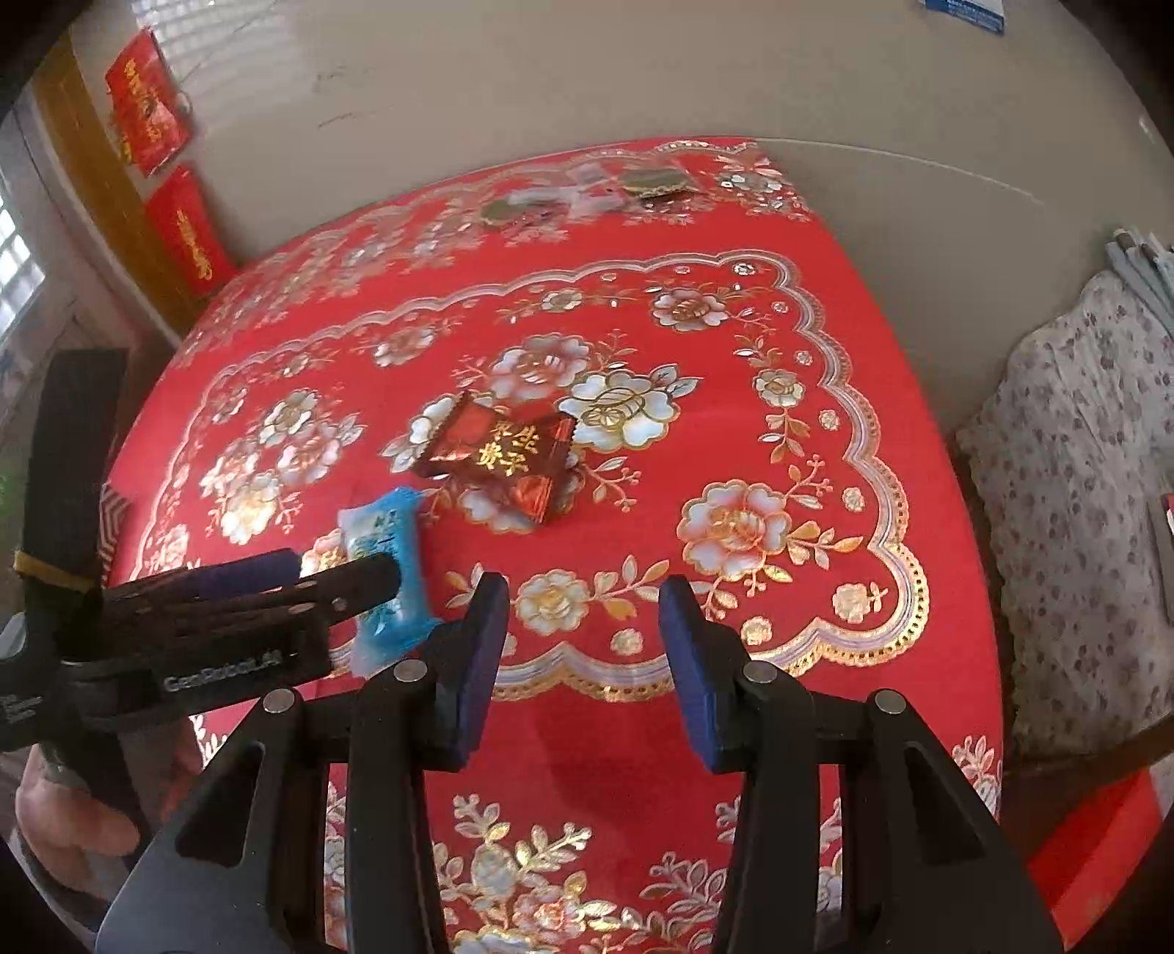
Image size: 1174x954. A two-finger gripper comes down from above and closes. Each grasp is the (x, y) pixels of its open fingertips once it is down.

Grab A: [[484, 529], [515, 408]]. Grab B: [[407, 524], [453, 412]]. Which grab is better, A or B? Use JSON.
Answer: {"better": "A", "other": "slips"}

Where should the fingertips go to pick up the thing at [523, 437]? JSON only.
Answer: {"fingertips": [[465, 511], [522, 416]]}

